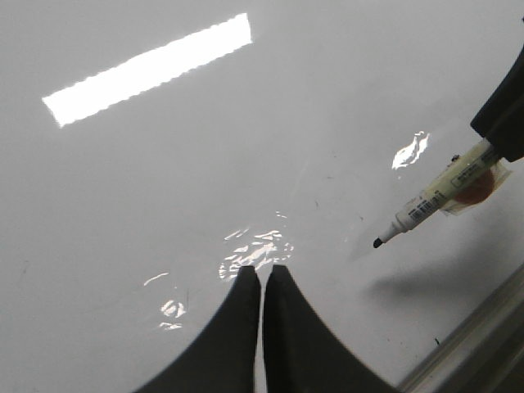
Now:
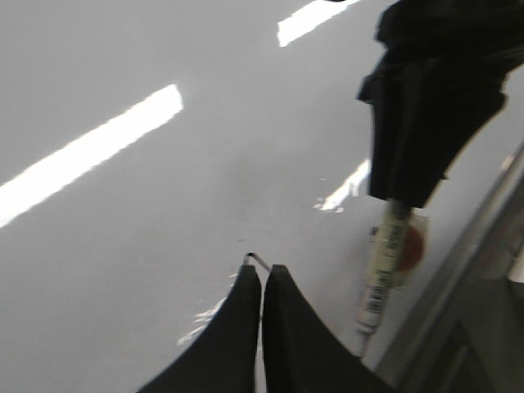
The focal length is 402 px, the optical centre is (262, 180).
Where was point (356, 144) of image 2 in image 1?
[467, 105]
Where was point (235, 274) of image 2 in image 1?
[316, 209]
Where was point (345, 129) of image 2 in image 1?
[458, 86]
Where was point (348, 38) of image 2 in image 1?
out of view
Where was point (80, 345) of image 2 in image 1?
[164, 239]
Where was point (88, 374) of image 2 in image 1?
[168, 267]
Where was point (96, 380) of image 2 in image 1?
[174, 274]
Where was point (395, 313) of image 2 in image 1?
[472, 287]
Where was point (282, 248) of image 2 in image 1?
[368, 195]
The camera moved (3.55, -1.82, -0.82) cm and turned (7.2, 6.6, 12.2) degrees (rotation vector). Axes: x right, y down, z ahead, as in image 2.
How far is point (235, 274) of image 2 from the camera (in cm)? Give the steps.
In image 1: (316, 209)
Lens distortion: small
Without the rotation = (316, 209) rotated by (-7.2, -6.6, -12.2) degrees = (280, 252)
Shift in x = 280 - 235 = 45 px
Pixels from centre = 280 - 262 = 18 px
Depth = (focal length * move right - pixels from centre * move ahead) / shift = (402 * 3.55 - 18 * (-0.82)) / 45 = (1427.1 - (-14.76)) / 45 = 1441.86 / 45 = 32.0 cm
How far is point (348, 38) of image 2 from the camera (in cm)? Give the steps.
In image 1: out of view, so can't triangulate
Depth by eye: about 49.1 cm
